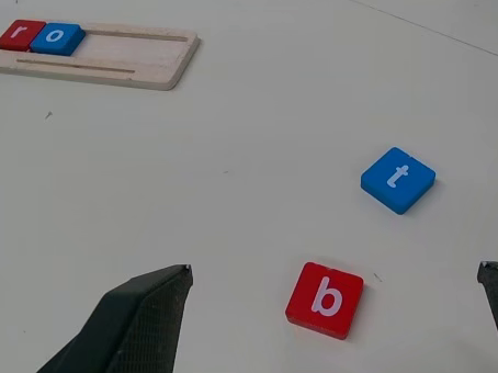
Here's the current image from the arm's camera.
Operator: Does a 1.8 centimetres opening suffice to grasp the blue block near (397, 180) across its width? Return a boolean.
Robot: False
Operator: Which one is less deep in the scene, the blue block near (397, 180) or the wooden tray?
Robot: blue block
